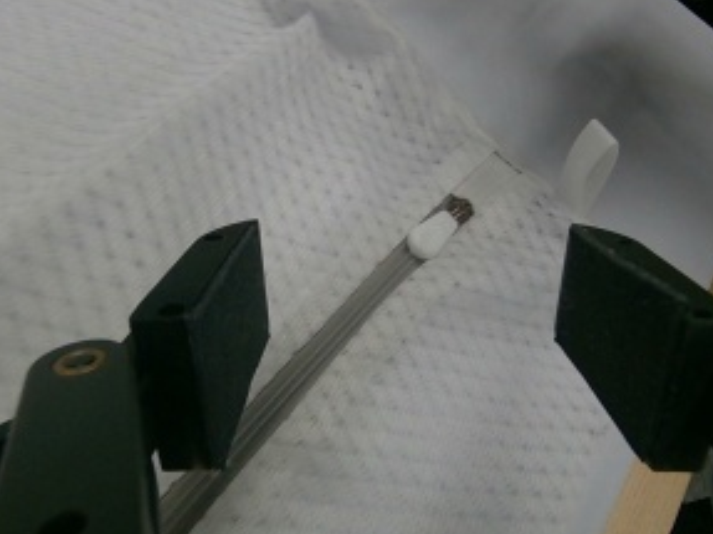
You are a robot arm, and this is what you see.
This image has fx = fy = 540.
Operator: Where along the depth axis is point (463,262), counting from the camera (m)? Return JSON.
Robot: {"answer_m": 0.175}
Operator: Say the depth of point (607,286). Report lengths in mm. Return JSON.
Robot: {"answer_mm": 94}
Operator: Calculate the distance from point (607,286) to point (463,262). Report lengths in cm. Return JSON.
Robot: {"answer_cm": 8.2}
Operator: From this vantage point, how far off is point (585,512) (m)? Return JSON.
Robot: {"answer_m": 0.156}
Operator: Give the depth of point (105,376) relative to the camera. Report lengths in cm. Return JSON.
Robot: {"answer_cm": 6.9}
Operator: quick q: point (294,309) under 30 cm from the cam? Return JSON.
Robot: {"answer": true}
